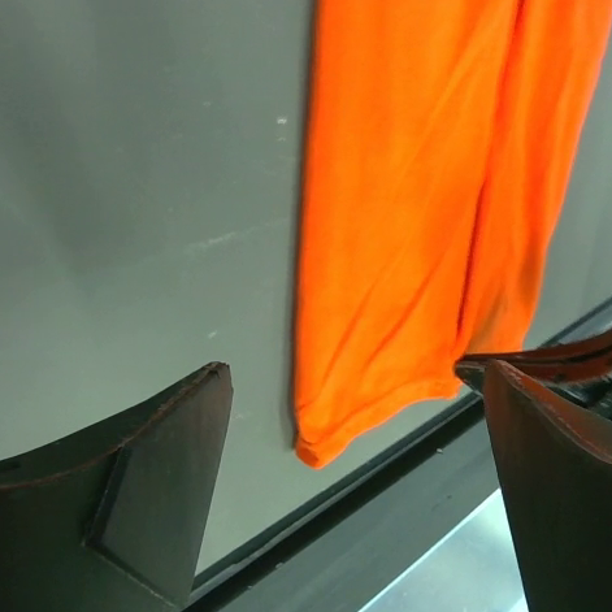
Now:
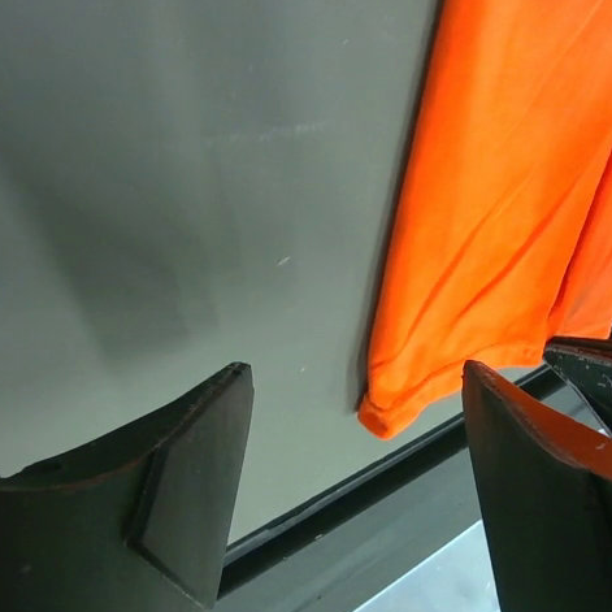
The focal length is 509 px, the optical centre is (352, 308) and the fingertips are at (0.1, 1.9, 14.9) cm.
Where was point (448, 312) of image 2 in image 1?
[358, 359]
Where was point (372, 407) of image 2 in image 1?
[303, 442]
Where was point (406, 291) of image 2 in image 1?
[315, 346]
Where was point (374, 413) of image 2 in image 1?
[306, 447]
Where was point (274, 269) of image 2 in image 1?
[204, 342]
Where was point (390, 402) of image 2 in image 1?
[318, 436]
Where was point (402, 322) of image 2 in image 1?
[316, 371]
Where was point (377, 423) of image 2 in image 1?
[309, 455]
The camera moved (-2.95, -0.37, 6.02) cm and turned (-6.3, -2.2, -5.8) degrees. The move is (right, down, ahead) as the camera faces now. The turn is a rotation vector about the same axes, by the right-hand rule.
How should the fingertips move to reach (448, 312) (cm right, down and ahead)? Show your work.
Match in image 1: (358, 359)
Lens distortion: small
Without the rotation = (358, 359) rotated by (6.3, 2.2, 5.8) degrees = (375, 304)
Disparity in x = 375 - 448 = -73 px
Pixels from centre = 375 - 352 = 23 px
Depth = (focal length * move right - pixels from centre * move ahead) / disparity = (509 * (-2.95) - 23 * 6.02) / (-73) = (-1501.55 - 138.46) / (-73) = -1640.01 / (-73) = 22.5 cm
Right of the camera = (x - centre x) * depth / focal length = (448 - 352) * 22.5 / 509 = 4.2 cm
Down from the camera = (y - centre y) * depth / focal length = (312 - 308) * 22.5 / 509 = 0.2 cm
From the fingertips = (right, down, depth) - fingertips = (4.2, 0.2, 22.5) - (0.1, 1.9, 14.9) = (4.1, -1.7, 7.6) cm
If I closed now, would that point be between the fingertips? no
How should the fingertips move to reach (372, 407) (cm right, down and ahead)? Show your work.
Match in image 1: (303, 442)
Lens distortion: small
Without the rotation = (303, 442) rotated by (6.3, 2.2, 5.8) degrees = (313, 379)
Disparity in x = 313 - 372 = -59 px
Pixels from centre = 313 - 352 = -39 px
Depth = (focal length * move right - pixels from centre * move ahead) / disparity = (509 * (-2.95) - (-39) * 6.02) / (-59) = (-1501.55 - (-234.78)) / (-59) = -1266.77 / (-59) = 21.5 cm
Right of the camera = (x - centre x) * depth / focal length = (372 - 352) * 21.5 / 509 = 0.8 cm
Down from the camera = (y - centre y) * depth / focal length = (407 - 308) * 21.5 / 509 = 4.2 cm
From the fingertips = (right, down, depth) - fingertips = (0.8, 4.2, 21.5) - (0.1, 1.9, 14.9) = (0.7, 2.3, 6.6) cm
If I closed now, would that point be between the fingertips? no
